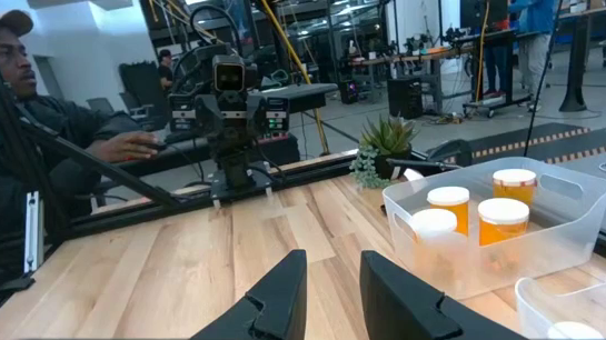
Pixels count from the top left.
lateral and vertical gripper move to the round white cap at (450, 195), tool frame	right by 15.5 centimeters, down by 7.9 centimeters
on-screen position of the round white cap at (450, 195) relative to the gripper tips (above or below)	above
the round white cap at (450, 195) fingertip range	33.8 centimeters
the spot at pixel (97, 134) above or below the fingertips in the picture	above
